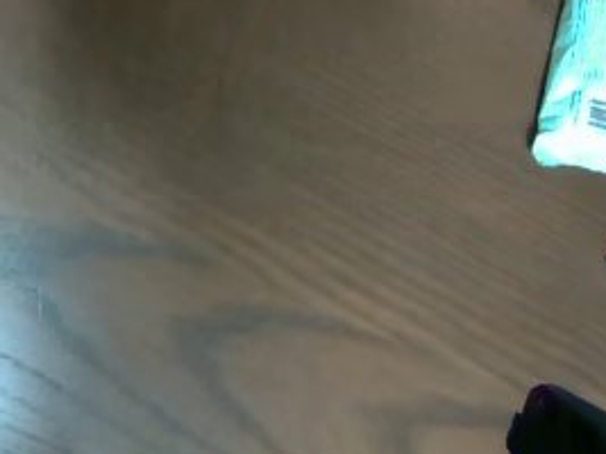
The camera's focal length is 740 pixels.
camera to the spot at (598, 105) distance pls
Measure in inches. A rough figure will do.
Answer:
~15 inches
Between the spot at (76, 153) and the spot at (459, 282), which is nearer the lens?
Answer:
the spot at (76, 153)
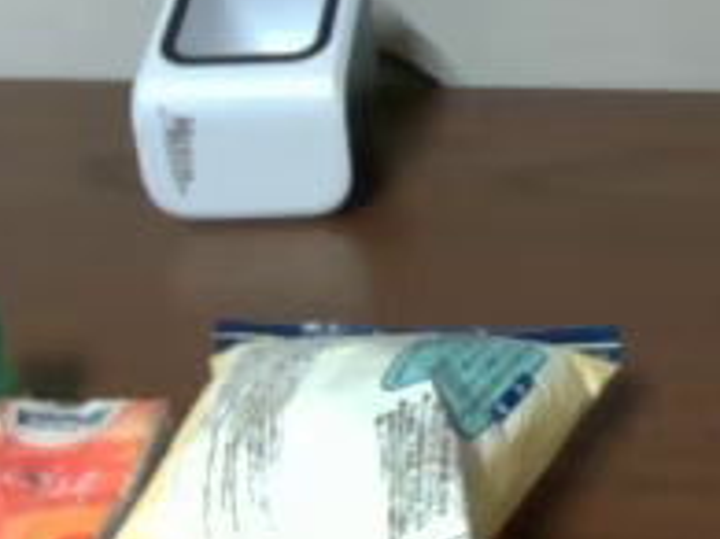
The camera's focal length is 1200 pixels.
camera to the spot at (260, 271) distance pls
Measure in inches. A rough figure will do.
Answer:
~20 inches
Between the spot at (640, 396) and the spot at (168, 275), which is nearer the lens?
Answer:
the spot at (640, 396)
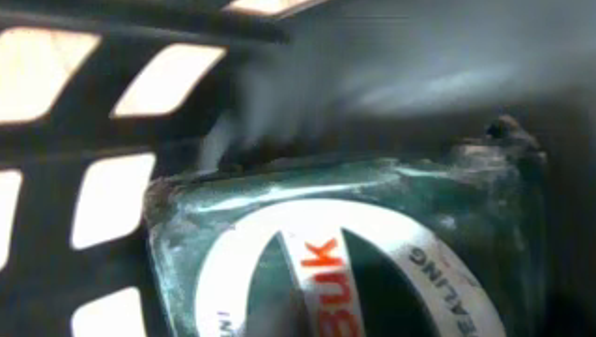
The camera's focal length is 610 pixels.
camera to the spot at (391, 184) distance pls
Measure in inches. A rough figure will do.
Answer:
~3 inches
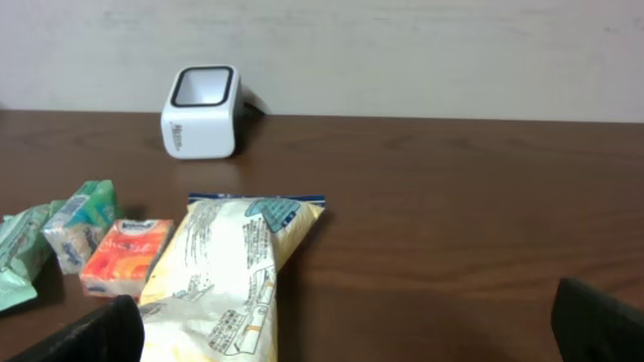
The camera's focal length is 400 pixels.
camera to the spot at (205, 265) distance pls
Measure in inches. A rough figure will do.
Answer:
~12 inches
